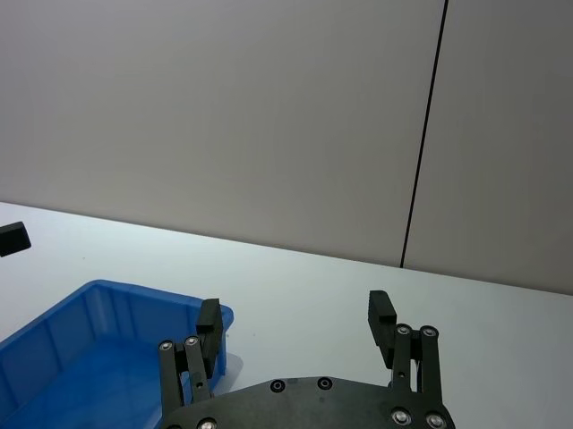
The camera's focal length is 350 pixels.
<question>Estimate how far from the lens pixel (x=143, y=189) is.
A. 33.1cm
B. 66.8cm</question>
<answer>B</answer>
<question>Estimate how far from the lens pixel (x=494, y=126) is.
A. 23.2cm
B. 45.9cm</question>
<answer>B</answer>
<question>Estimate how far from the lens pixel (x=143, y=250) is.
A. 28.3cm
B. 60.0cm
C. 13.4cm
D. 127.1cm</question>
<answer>B</answer>
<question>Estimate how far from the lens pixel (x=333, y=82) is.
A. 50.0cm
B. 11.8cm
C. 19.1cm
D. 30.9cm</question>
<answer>A</answer>
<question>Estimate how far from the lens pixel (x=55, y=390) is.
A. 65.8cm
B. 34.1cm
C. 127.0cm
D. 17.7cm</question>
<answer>B</answer>
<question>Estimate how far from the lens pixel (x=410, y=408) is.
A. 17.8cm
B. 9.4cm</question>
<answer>B</answer>
